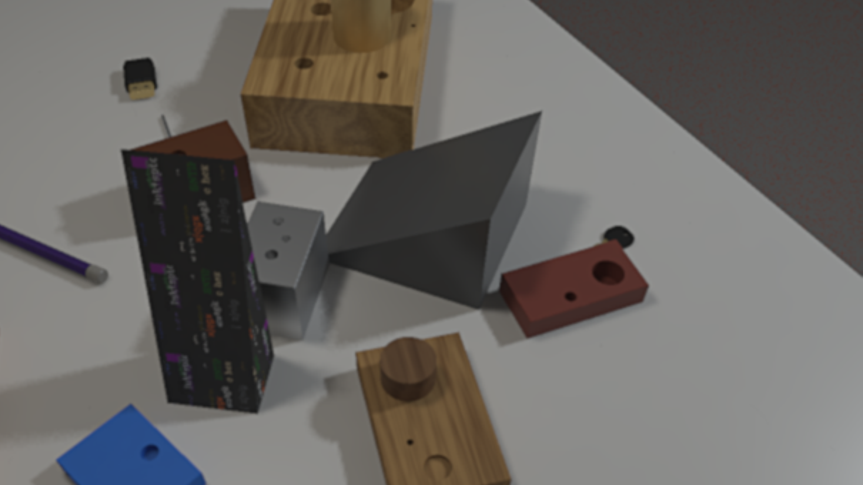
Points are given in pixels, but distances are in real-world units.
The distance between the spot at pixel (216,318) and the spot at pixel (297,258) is 0.073 m.
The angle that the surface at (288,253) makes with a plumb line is 90 deg.
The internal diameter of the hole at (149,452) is 0.011 m.
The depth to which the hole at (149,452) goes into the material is 0.007 m.
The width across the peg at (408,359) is 0.034 m.
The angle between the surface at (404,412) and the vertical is 90 deg.
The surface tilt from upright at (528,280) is 90 deg.
